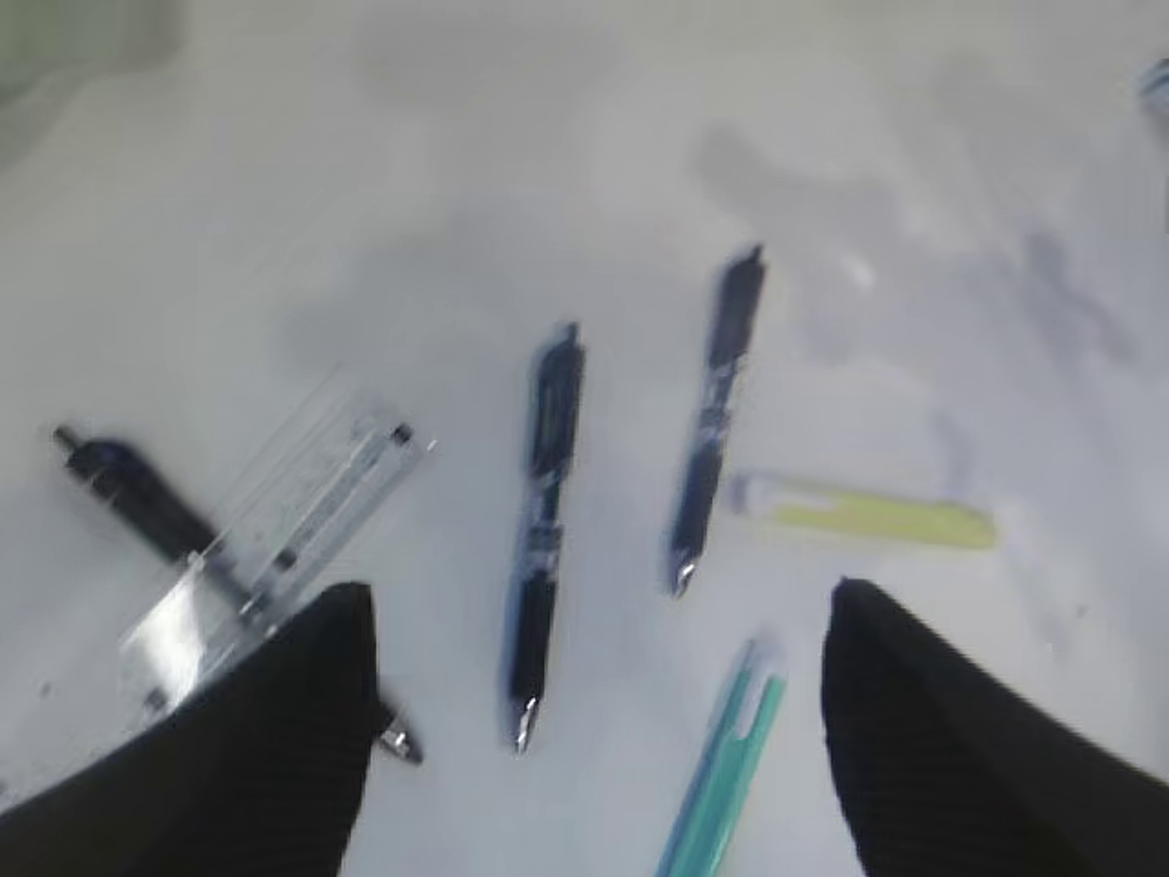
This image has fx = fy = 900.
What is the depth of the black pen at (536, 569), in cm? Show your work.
Real size ≈ 14.3 cm
Opposite edges: (516, 747), (564, 337)
Apparent size = √((564 − 516)² + (747 − 337)²) = 413 px
Depth = focal length × real size / apparent size = 900 × 14.3 / 413 = 31.2 cm
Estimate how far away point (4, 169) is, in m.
0.28
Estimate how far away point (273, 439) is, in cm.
29.2
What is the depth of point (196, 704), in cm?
8.7
